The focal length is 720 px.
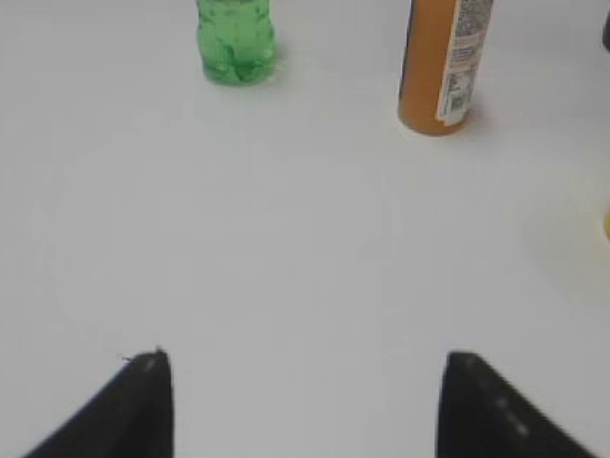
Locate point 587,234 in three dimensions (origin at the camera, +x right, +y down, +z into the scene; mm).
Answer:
(176, 4, 457)

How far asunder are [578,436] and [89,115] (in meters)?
0.377

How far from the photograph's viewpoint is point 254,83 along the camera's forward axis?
55.3 cm

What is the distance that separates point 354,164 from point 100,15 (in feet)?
0.886

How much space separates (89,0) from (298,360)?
0.398 meters

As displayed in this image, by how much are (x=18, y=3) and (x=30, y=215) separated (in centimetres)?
25.4

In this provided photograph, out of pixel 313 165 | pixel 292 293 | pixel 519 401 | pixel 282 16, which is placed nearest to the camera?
pixel 519 401

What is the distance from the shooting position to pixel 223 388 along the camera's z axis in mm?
377

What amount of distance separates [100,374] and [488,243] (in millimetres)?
241

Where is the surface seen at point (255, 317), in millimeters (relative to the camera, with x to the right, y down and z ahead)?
(-28, 50, 407)

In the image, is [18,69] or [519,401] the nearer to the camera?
[519,401]

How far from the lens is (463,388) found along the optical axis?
0.105 m

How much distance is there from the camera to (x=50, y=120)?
0.513 meters

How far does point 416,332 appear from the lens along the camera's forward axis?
0.403 m

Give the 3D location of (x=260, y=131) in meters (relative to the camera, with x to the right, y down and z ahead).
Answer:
(-0.032, -0.070, 0.516)

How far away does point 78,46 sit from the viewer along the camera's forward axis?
1.889 feet

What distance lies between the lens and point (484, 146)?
1.683 feet

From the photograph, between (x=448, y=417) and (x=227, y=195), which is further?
(x=227, y=195)

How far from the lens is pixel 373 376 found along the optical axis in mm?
384

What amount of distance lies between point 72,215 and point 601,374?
320mm

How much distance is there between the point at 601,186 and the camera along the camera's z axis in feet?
1.602

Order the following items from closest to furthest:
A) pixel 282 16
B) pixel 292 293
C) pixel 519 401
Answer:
1. pixel 519 401
2. pixel 292 293
3. pixel 282 16

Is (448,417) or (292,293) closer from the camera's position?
(448,417)
